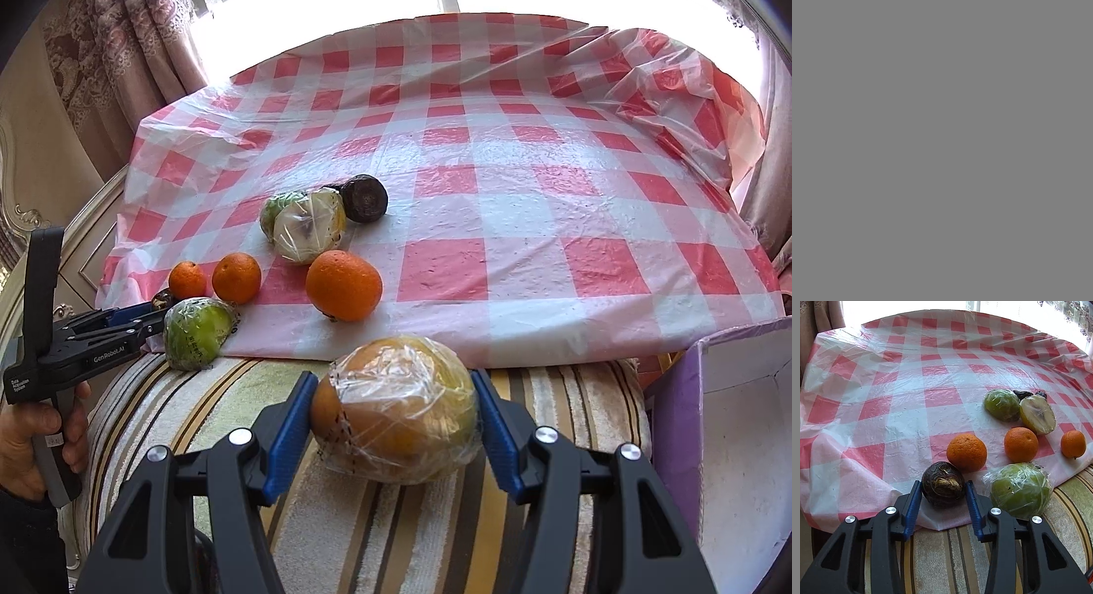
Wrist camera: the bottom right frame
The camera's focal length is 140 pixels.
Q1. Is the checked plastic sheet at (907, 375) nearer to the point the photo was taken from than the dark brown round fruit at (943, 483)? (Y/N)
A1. N

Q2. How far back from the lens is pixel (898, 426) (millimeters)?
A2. 180

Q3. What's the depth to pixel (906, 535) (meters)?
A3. 0.06

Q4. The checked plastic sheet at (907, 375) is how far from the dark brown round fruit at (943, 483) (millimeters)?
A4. 261

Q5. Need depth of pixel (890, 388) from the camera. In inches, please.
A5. 9

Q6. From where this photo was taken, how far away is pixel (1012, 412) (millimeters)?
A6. 174

